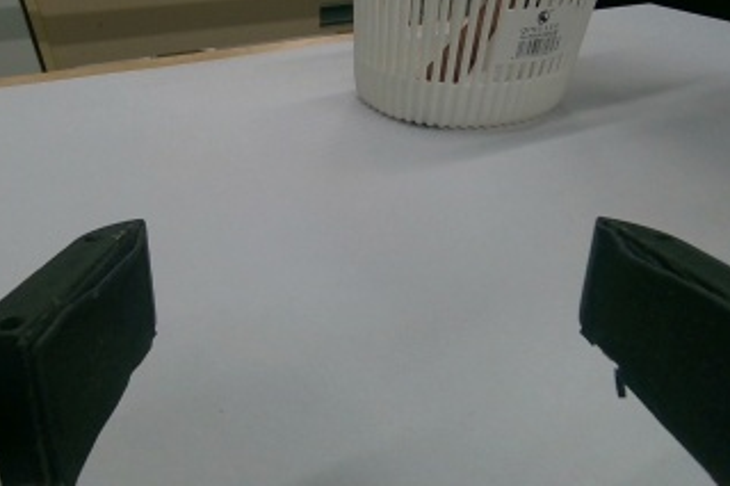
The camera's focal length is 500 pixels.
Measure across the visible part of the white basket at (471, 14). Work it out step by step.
Physical size ≈ 13.7 cm
Edges: (354, 33), (582, 33)
Size in pixels = 582 - 354 = 228 px
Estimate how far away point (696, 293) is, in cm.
6.8
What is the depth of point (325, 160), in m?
0.28
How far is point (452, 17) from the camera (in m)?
0.27
